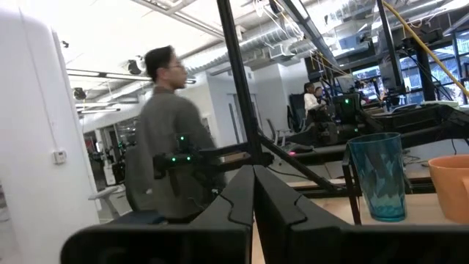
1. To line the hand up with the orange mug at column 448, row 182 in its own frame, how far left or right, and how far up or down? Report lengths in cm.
The gripper should go 33.9 cm to the right and 15.2 cm down.
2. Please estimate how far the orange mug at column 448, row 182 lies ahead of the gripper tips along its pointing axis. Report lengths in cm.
23.4 cm ahead.
